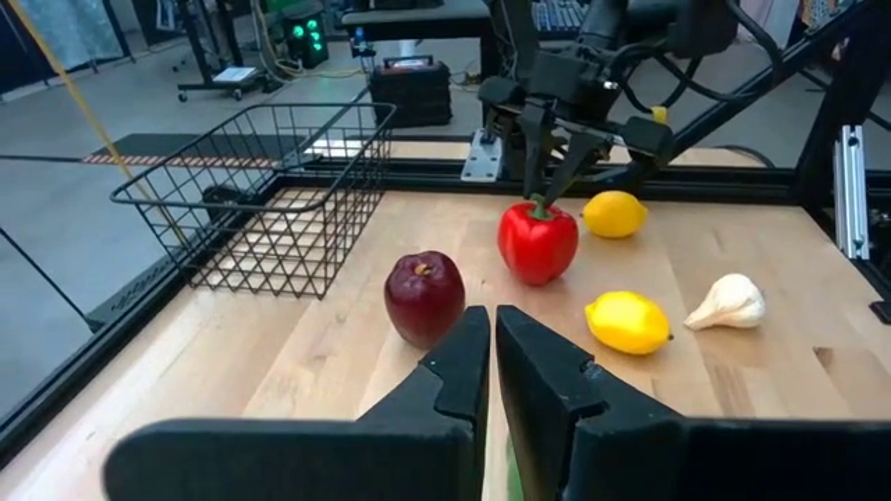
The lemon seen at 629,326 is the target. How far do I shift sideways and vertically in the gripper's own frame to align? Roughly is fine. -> Right 14 centimetres and down 13 centimetres
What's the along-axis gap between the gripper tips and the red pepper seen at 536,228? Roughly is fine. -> 32 centimetres
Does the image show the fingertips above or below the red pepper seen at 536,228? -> Below
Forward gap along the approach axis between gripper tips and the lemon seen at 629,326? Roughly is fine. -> 23 centimetres
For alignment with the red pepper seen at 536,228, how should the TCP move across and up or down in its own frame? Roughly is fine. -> Right 7 centimetres and down 7 centimetres
